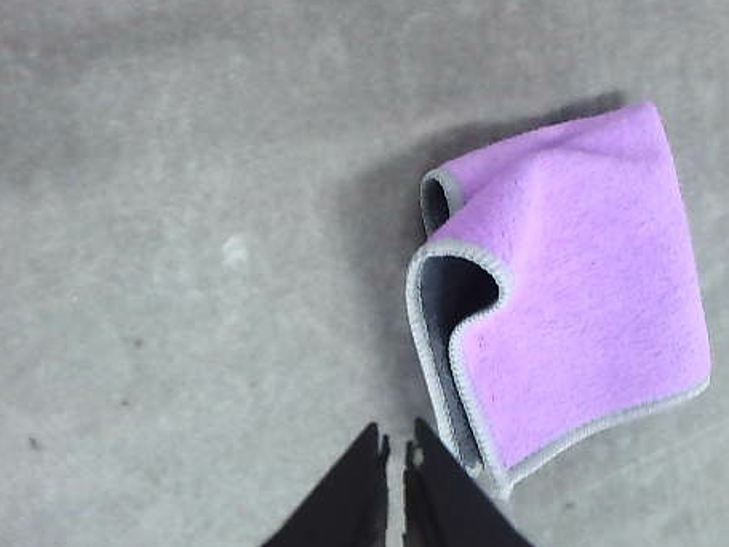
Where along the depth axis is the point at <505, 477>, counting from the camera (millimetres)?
273
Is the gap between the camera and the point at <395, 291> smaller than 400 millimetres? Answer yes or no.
Yes.
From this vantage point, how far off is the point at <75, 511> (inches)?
9.5
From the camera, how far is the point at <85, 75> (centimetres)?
23.2
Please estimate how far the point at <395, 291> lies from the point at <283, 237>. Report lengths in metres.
0.050
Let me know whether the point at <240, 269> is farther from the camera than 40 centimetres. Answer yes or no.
No.
